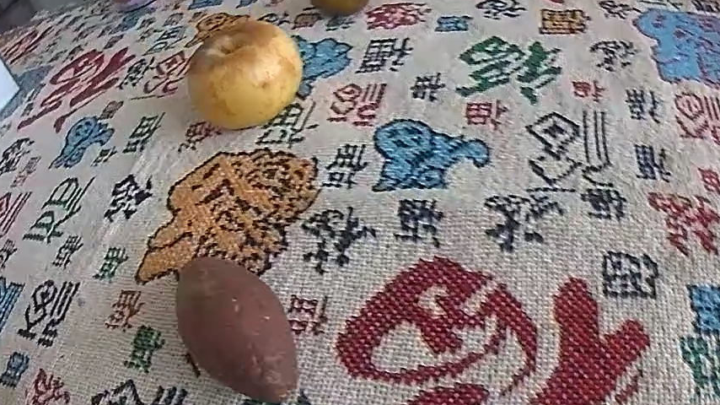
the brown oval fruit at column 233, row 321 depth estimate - 6.8 in
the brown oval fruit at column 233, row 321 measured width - 1.5 in
